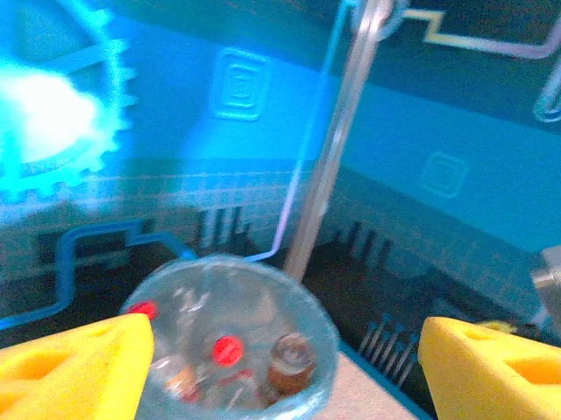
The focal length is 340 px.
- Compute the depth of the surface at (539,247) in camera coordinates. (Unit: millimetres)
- 556 mm
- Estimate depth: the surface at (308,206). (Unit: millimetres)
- 859 mm
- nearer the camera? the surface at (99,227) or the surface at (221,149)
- the surface at (99,227)
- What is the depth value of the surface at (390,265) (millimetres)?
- 754 mm
